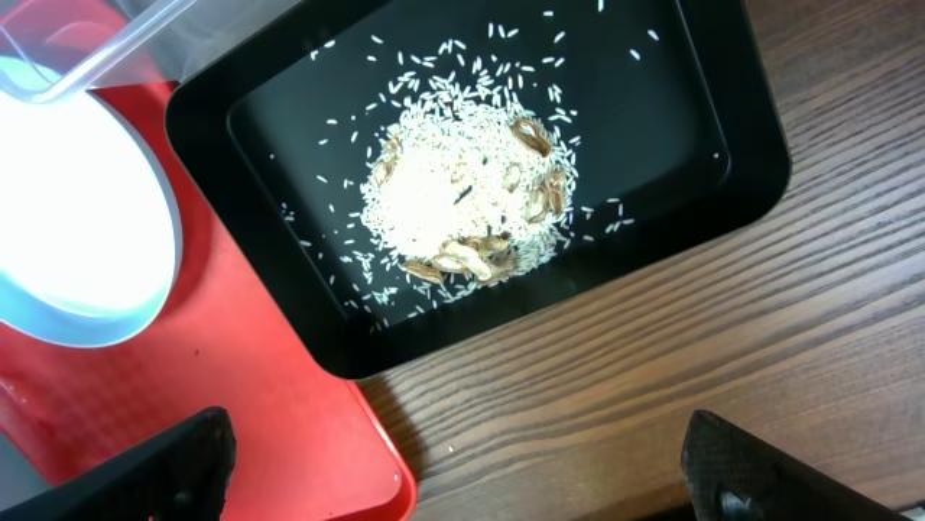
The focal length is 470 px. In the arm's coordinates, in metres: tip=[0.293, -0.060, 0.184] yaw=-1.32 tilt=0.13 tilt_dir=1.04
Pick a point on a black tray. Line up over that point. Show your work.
Black tray: pixel (682, 151)
Going straight down, the gripper lands at: (489, 213)
Offset right in the picture ≈ 0.102 m
Offset up in the picture ≈ 0.036 m
Picture right, in the arm's axes = (cos(yaw), sin(yaw)) = (cos(-1.32), sin(-1.32)) = (0.248, -0.969)
Picture up, in the arm's axes = (-sin(yaw), cos(yaw)) = (0.969, 0.248)
Move = offset right * picture right + offset up * picture up = 0.102 * (0.248, -0.969) + 0.036 * (0.969, 0.248) = (0.060, -0.090) m
Goal = tip + move = (0.293, -0.060) + (0.060, -0.090) = (0.353, -0.150) m
Distance to move = sqrt(0.060^2 + (-0.090)^2) = 0.108 m
Lined up before moving (within 0.02 m)? 0.108 >= 0.02, so no
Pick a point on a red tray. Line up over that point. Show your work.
Red tray: pixel (88, 400)
Going straight down, the gripper lands at: (489, 213)
Offset right in the picture ≈ -0.312 m
Offset up in the picture ≈ -0.164 m
Picture right, in the arm's axes = (cos(yaw), sin(yaw)) = (cos(-1.32), sin(-1.32)) = (0.248, -0.969)
Picture up, in the arm's axes = (-sin(yaw), cos(yaw)) = (0.969, 0.248)
Move = offset right * picture right + offset up * picture up = -0.312 * (0.248, -0.969) + (-0.164) * (0.969, 0.248) = (-0.236, 0.262) m
Goal = tip + move = (0.293, -0.060) + (-0.236, 0.262) = (0.057, 0.202) m
Distance to move = sqrt((-0.236)^2 + 0.262^2) = 0.353 m
Lined up before moving (within 0.02 m)? 0.353 >= 0.02, so no
